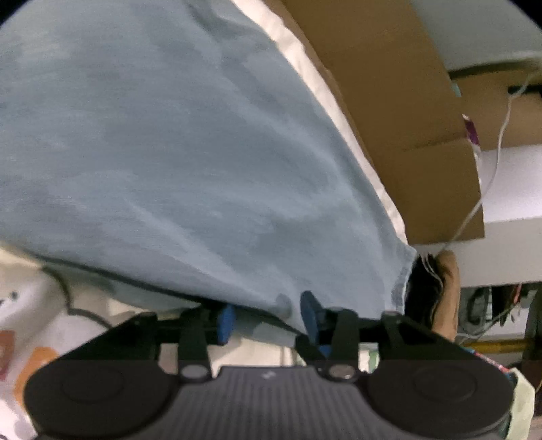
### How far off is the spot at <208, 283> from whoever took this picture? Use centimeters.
11.5

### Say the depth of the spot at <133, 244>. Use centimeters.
9.9

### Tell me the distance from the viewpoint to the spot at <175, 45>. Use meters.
0.132

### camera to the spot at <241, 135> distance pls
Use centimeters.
17.3

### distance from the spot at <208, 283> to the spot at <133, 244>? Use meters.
0.039

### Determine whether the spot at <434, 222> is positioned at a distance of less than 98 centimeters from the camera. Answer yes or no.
Yes

